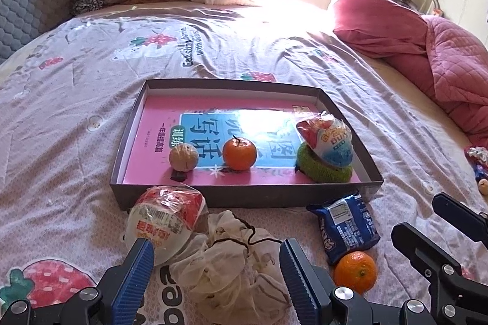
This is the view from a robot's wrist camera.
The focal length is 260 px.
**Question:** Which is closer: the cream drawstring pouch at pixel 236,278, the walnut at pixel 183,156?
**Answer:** cream drawstring pouch

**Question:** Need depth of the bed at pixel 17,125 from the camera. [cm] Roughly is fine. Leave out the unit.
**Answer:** 32

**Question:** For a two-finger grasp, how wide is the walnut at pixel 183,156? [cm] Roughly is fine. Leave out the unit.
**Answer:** 3

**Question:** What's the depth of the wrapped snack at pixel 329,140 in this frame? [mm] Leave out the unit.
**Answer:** 265

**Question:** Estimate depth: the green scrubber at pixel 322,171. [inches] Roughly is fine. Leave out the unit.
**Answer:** 11

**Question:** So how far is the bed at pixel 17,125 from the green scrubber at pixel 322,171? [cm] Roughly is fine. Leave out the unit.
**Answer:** 46

